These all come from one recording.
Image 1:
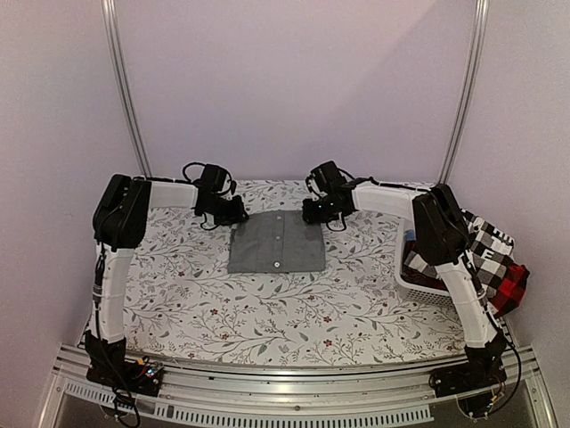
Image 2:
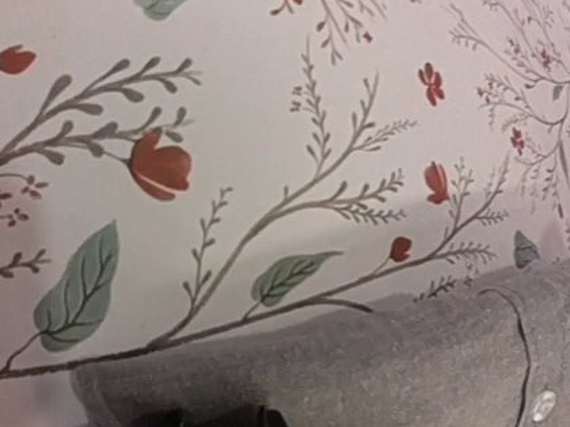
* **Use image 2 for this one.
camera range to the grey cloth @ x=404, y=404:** 120 millimetres
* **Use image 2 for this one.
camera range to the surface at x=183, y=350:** 105 millimetres
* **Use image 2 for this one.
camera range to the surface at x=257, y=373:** 101 millimetres
